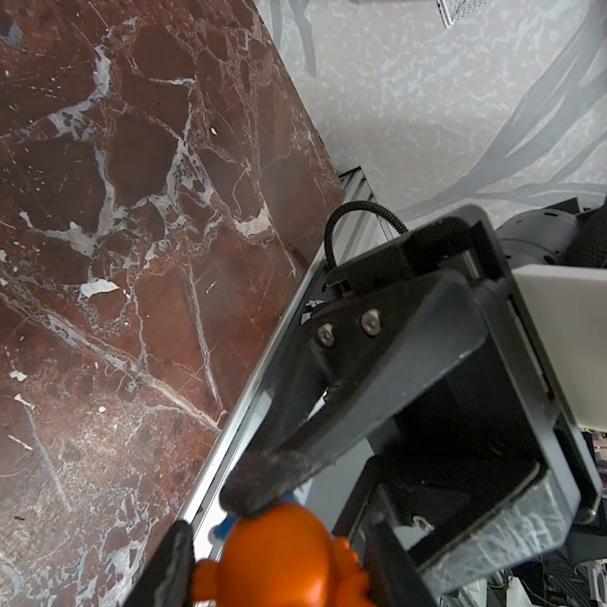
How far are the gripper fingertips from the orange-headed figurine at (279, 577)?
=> 1.4 centimeters
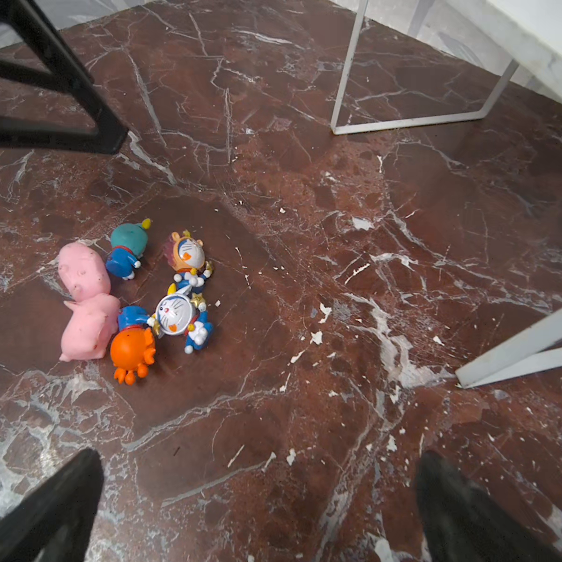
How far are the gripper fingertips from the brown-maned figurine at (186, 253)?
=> 18.1 centimeters
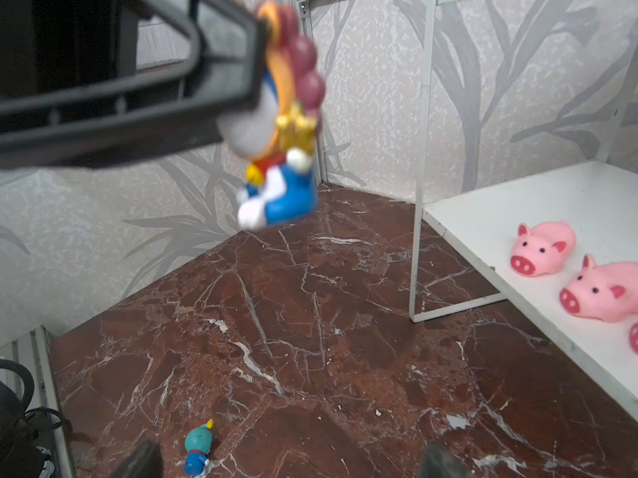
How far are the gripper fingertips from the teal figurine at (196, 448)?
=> 28.7 centimeters
